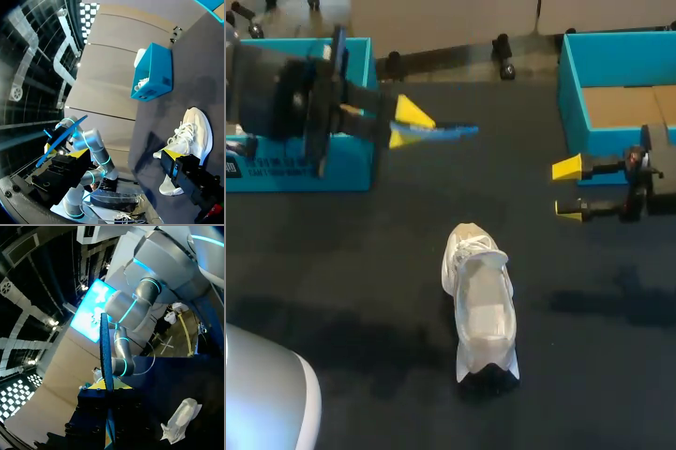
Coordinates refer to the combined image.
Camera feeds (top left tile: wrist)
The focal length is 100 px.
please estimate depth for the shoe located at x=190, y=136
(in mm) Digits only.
189
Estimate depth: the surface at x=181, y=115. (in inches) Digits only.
13.3
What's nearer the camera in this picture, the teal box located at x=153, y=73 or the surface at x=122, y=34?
teal box located at x=153, y=73
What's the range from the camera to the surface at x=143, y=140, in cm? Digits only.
69.5
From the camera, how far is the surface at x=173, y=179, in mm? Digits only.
61
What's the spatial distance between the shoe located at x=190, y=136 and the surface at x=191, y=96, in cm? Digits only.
19.2
